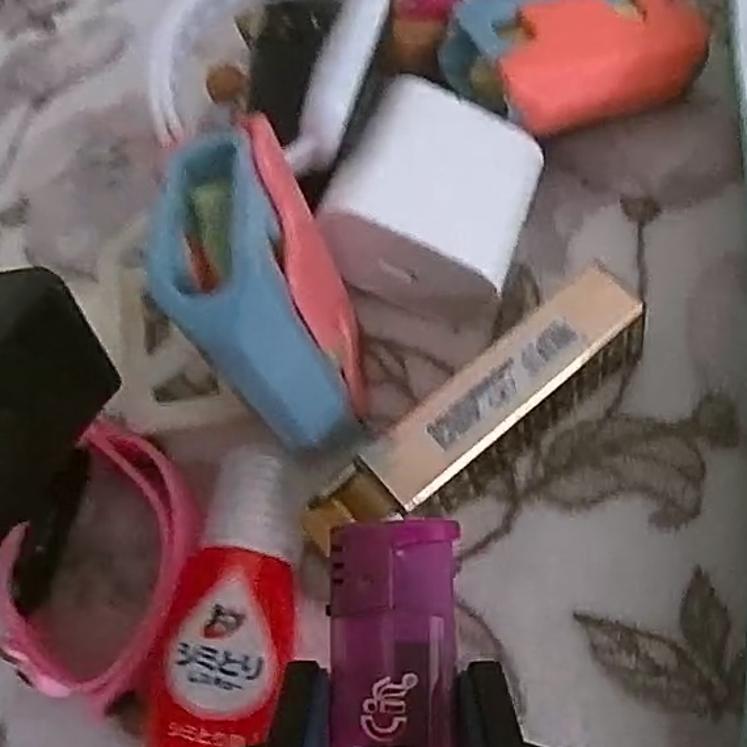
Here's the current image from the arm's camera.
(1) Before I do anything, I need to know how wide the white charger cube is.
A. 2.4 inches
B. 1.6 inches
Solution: B. 1.6 inches
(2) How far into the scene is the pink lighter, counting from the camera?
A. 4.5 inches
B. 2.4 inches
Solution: A. 4.5 inches
